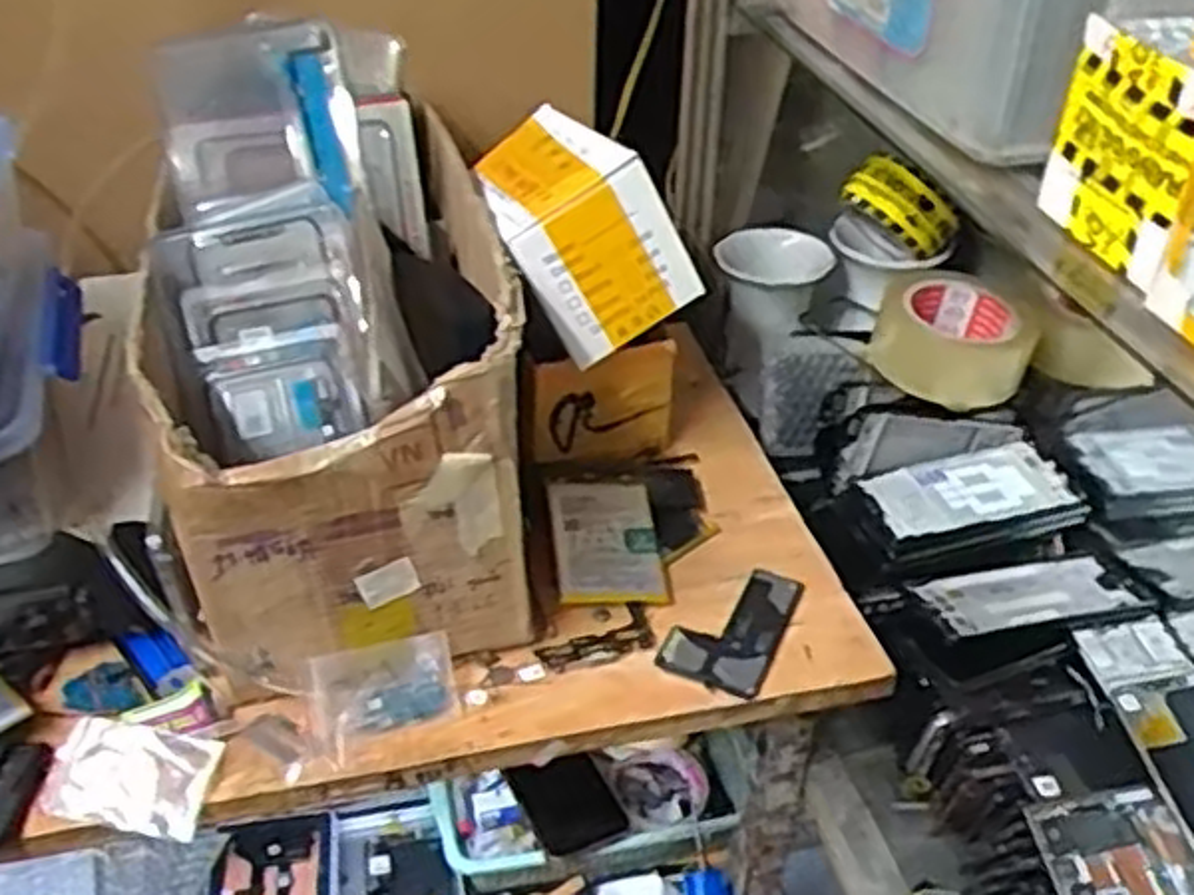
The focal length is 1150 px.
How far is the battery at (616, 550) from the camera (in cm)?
71.4
